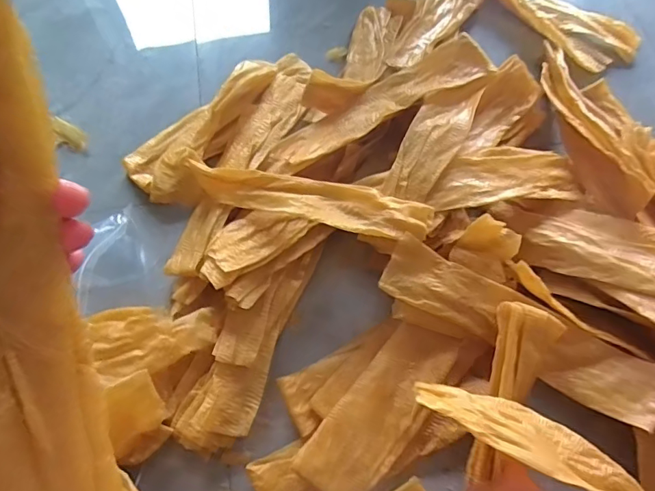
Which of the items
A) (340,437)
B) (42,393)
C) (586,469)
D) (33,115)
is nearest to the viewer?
(33,115)

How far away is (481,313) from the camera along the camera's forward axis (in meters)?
0.609

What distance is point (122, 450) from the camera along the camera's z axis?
1.848 feet

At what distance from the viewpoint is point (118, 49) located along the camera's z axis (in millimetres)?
866

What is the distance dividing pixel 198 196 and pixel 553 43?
640 mm

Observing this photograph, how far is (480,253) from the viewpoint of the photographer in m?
0.637

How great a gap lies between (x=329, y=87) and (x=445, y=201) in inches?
9.30

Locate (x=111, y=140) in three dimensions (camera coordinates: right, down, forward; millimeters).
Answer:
(-353, -171, 790)

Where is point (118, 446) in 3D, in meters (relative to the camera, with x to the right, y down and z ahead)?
(-0.239, 0.230, 0.561)

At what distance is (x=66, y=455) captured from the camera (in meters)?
0.239

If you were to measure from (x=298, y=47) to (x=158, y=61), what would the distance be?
24.6 cm

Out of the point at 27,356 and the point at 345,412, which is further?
the point at 345,412

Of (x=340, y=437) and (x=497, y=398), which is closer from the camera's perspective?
(x=497, y=398)

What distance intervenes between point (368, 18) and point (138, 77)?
0.415 meters

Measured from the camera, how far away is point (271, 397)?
2.089ft

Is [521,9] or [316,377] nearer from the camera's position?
[316,377]

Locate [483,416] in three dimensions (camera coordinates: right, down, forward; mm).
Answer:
(150, 165, 477)

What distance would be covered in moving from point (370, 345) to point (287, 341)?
0.115 m

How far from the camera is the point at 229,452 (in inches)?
24.11

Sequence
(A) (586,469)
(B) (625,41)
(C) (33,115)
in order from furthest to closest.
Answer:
(B) (625,41) → (A) (586,469) → (C) (33,115)

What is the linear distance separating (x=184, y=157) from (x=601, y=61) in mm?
709

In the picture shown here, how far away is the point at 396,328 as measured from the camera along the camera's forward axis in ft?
2.073

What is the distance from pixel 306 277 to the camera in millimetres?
682
